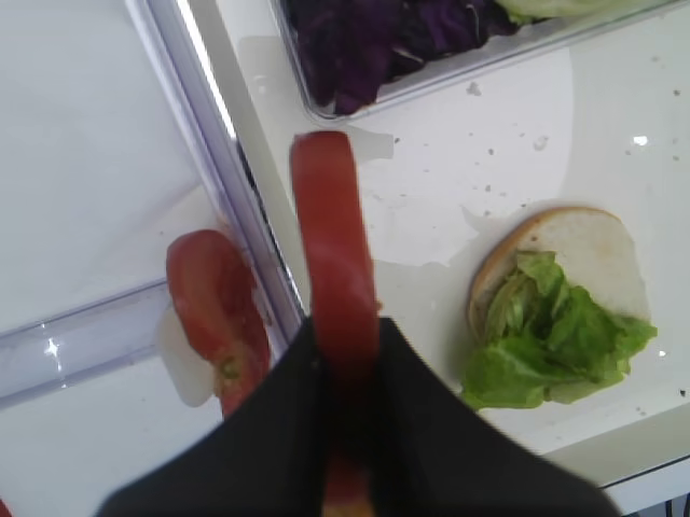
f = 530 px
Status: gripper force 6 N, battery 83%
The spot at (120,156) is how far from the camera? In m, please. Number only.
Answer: 0.225
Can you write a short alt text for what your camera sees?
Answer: A red-fingered gripper hovers over a white work surface with food on it.
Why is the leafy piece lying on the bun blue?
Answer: It isn't blue; it's green.
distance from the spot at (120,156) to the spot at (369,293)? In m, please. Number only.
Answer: 0.168
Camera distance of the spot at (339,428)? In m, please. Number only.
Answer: 0.103
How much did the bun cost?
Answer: I can't tell that from the photo.
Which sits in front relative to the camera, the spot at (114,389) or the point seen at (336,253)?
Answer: point seen at (336,253)
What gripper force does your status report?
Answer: My status reports a gripper force of 6 N.
